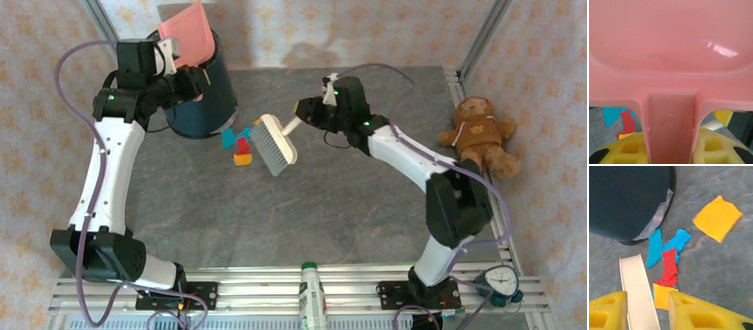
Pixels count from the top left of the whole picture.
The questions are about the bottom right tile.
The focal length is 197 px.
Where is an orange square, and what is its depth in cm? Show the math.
Location: (717, 218)
Endpoints: (705, 233), (729, 202)
Apparent size = √((729 − 705)² + (233 − 202)²) = 39 px
Physical size ≈ 6.0 cm
Depth = focal length × physical size ÷ apparent size = 197 × 6.0 ÷ 39 = 30.3 cm
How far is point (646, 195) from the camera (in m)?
0.36
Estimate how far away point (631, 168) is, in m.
0.33
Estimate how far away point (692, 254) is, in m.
0.32
